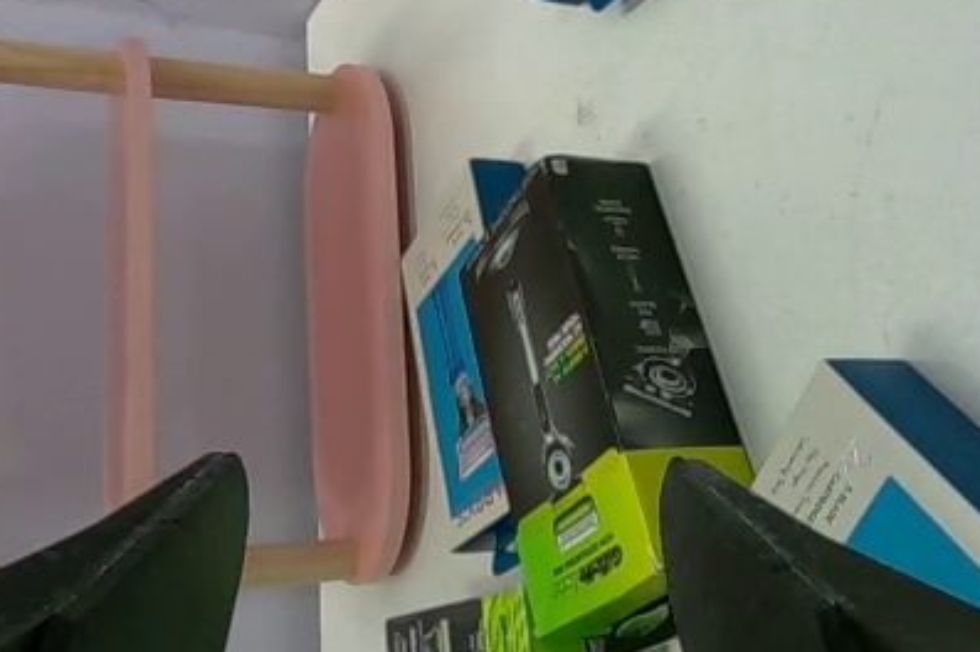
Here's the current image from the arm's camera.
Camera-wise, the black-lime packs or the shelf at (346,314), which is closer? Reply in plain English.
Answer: The black-lime packs are closest.
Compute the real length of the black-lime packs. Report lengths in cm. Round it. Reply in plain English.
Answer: 18 centimeters.
